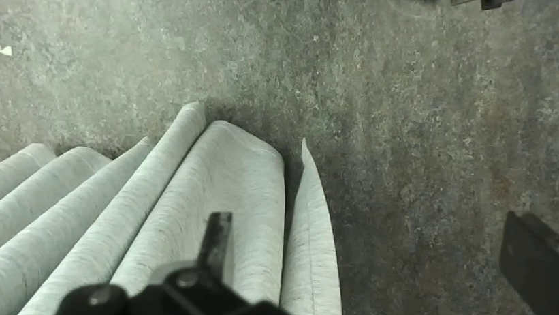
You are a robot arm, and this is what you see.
**Question:** Now find how far the curtain at (213,191) is from the surface at (266,176).
**Answer:** It comes to 0.19 m.

**Question:** Give me the range from the camera to the curtain at (213,191).
**Answer:** Approximately 0.93 m.

**Question:** what is distance of the surface at (474,25) to the camera
**Answer:** Its depth is about 1.50 m.

**Question:** I need the actual distance from the surface at (517,241) to the surface at (474,25), not the on-screen one.
**Answer:** Approximately 1.49 m.

**Question:** Using depth, how far is the surface at (404,84) from the surface at (163,97)?
**Answer:** 0.75 m or so.

**Question:** is the surface at (331,22) nearer to camera compared to the surface at (266,176)
**Answer:** no

